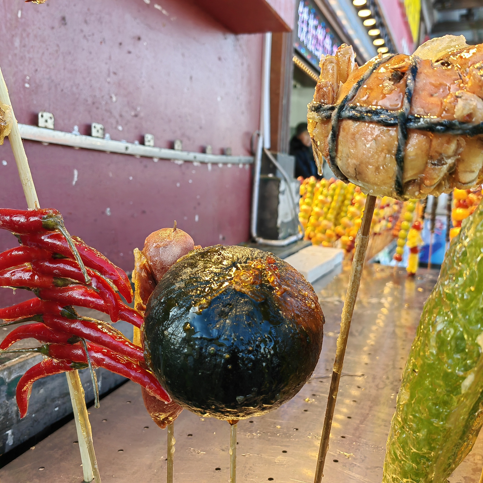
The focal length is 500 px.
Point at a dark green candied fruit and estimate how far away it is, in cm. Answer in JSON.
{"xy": [233, 331], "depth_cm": 26.3}
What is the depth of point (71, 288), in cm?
32.9
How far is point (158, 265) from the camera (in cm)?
32.5
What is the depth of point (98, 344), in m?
0.329
